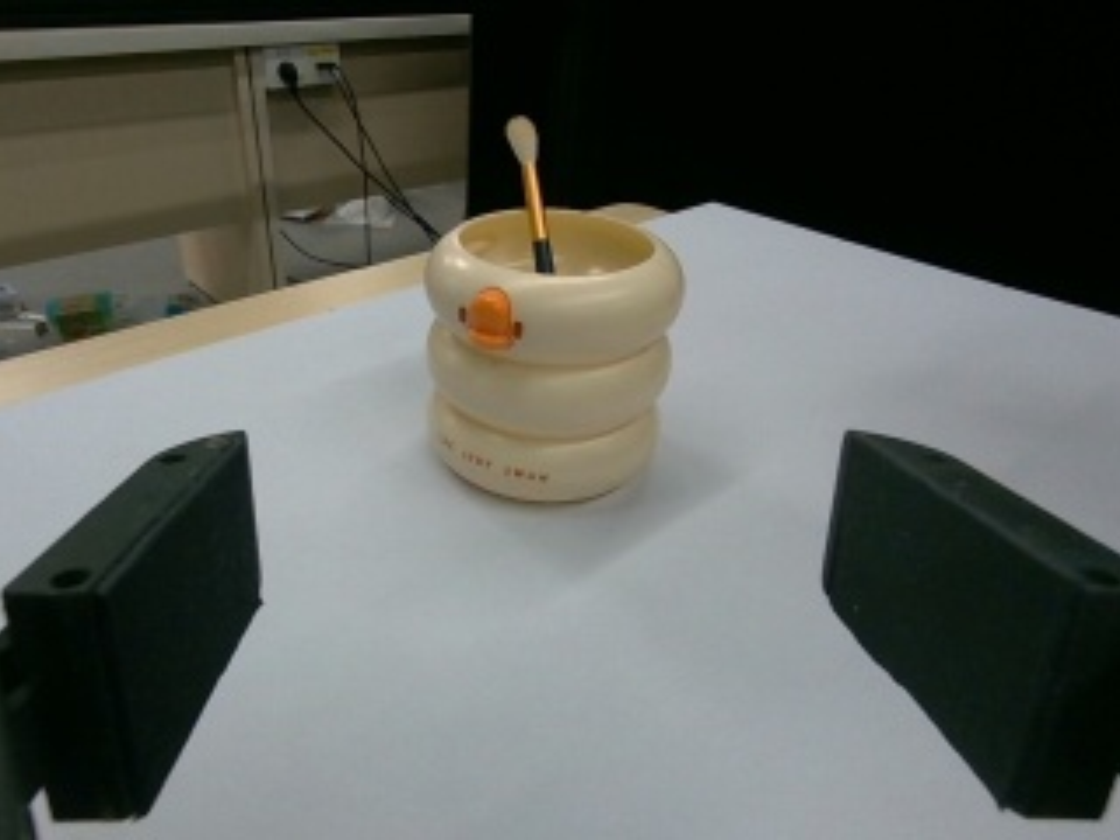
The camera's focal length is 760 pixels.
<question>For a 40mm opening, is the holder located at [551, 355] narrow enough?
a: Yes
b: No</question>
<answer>b</answer>
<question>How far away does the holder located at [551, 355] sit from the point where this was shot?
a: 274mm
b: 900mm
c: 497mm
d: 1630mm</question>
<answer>a</answer>
